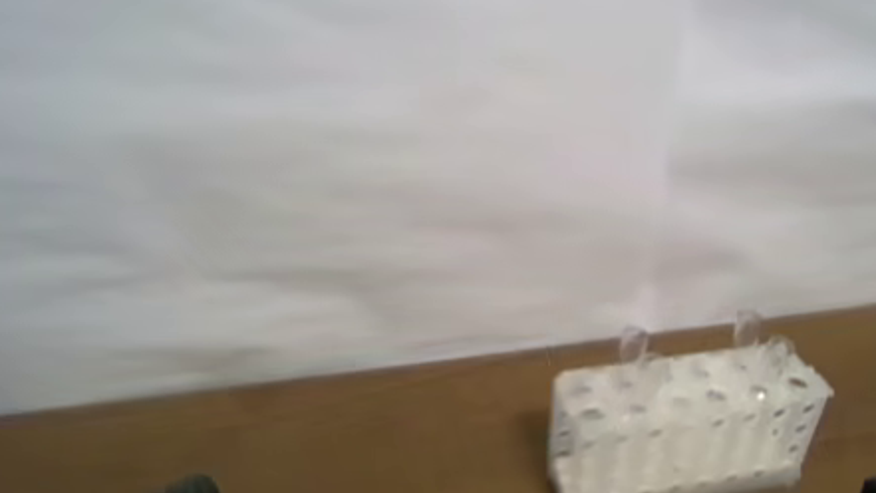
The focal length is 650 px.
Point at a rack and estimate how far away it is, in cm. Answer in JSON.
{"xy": [684, 442], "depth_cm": 43.0}
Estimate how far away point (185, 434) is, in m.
0.500
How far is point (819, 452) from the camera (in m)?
0.509
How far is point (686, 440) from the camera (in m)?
0.429
